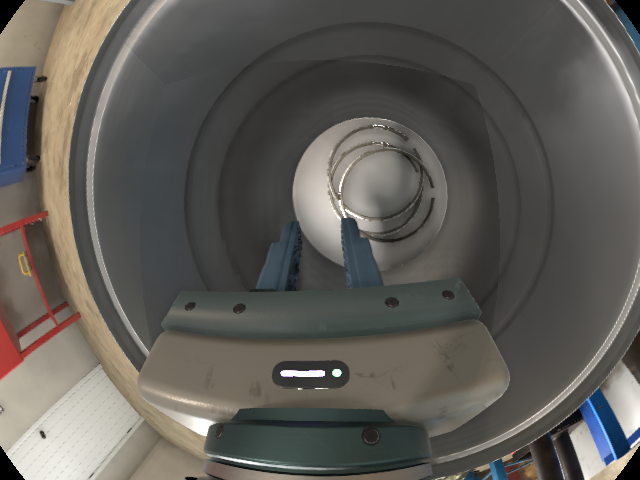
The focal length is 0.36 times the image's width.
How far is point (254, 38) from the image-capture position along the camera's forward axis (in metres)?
0.082

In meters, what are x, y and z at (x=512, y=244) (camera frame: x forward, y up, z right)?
(0.132, -0.003, 0.148)

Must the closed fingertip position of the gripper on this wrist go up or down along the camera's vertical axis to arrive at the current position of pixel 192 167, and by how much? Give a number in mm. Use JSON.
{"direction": "up", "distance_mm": 44}

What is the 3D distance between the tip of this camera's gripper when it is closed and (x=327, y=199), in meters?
0.140

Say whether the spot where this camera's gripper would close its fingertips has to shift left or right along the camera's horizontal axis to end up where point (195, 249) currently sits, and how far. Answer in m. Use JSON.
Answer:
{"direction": "left", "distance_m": 0.094}

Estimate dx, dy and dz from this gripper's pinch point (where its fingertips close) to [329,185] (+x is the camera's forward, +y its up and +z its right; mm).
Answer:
(119, 63, 11)

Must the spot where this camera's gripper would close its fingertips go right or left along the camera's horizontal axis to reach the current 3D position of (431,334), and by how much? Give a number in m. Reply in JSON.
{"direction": "right", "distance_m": 0.031}

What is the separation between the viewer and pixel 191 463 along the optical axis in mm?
1327

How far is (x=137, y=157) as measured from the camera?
0.091m

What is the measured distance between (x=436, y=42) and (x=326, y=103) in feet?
0.422

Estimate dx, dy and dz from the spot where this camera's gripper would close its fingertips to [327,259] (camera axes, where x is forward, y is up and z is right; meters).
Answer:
(0.155, -0.033, 0.010)

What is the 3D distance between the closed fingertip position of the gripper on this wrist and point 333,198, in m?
0.139

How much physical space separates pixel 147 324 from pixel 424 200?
0.305 m

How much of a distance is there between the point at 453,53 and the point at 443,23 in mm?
24

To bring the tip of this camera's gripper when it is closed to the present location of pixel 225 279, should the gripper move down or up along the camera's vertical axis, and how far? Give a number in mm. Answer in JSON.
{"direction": "down", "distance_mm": 38}

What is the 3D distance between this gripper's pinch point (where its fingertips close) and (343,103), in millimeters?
139

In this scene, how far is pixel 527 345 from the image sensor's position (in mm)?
90

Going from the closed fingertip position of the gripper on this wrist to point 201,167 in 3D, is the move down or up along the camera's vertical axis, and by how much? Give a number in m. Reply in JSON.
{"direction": "up", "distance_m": 0.045}

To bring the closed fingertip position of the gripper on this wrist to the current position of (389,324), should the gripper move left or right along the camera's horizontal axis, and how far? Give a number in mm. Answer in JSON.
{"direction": "right", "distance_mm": 20}

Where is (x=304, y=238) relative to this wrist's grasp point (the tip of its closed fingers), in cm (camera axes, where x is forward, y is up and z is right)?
(14.9, -0.4, -2.2)
